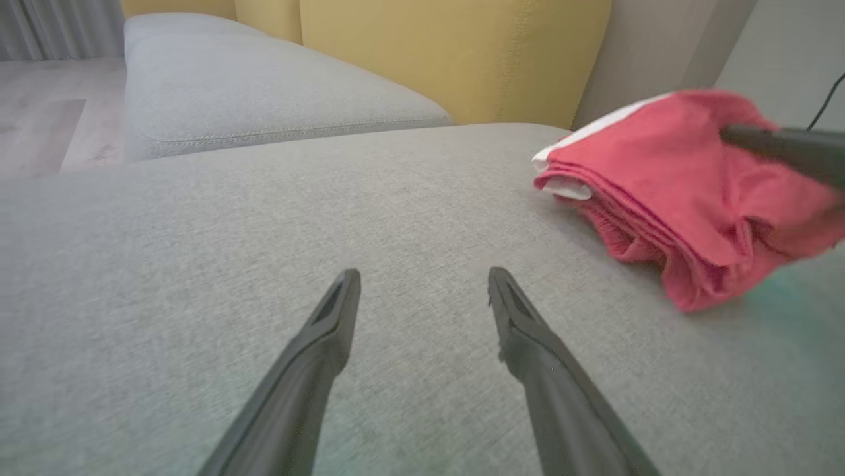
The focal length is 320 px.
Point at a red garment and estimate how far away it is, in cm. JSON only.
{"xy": [700, 209], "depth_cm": 18.4}
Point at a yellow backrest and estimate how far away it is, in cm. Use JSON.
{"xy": [494, 55], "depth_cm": 61.1}
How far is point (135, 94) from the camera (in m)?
0.542
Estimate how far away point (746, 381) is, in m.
0.160
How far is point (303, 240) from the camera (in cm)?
17.9
